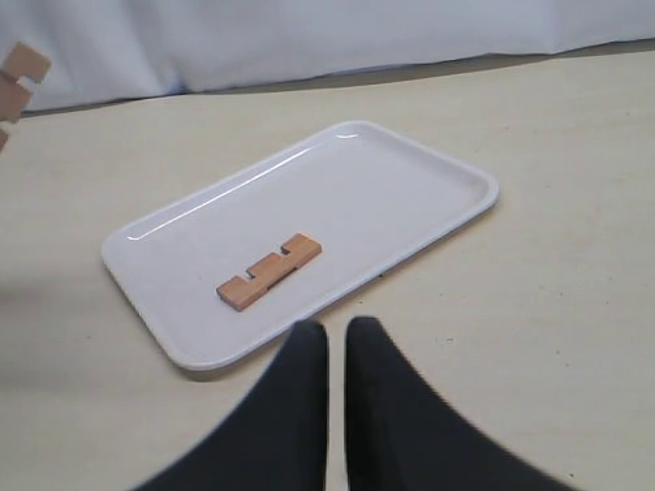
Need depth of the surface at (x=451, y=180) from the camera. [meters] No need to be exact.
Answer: 0.48 m
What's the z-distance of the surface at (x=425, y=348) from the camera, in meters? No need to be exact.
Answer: 0.36 m
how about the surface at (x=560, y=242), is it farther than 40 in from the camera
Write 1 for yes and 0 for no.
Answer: 0
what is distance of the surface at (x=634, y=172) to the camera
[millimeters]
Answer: 466 mm
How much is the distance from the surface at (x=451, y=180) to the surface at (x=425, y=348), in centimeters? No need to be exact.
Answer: 17 cm
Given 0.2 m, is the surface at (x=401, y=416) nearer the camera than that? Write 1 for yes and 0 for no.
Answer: 1
